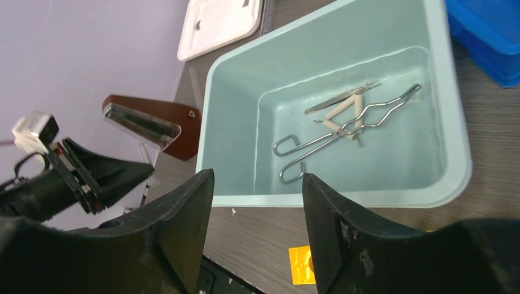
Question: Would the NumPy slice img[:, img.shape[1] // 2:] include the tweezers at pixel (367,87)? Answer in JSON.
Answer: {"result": "yes"}

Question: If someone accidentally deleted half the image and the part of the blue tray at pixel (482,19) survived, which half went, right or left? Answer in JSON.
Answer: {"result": "left"}

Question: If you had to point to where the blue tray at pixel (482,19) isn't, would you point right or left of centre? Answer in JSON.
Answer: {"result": "left"}

